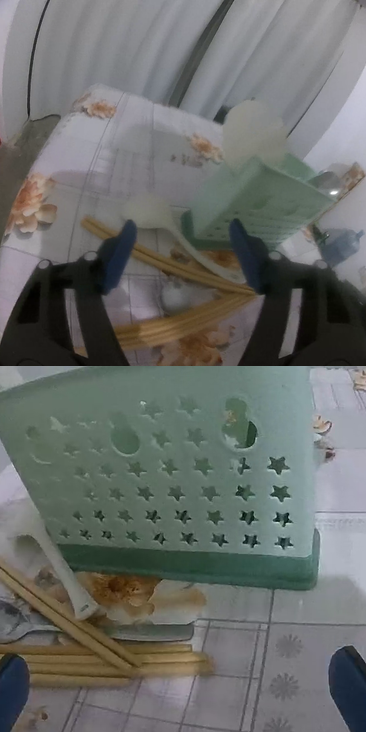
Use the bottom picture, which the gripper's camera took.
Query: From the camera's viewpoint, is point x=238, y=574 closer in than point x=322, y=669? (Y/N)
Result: N.
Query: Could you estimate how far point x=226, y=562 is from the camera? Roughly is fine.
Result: 221 mm.
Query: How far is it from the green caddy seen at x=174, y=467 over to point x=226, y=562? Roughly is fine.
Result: 68 mm.
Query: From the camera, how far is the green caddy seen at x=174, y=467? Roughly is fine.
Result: 187 mm.
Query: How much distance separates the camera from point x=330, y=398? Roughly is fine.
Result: 412 mm.
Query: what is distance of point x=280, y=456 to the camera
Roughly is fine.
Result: 161 mm.
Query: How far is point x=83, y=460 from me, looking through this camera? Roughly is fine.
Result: 200 mm.
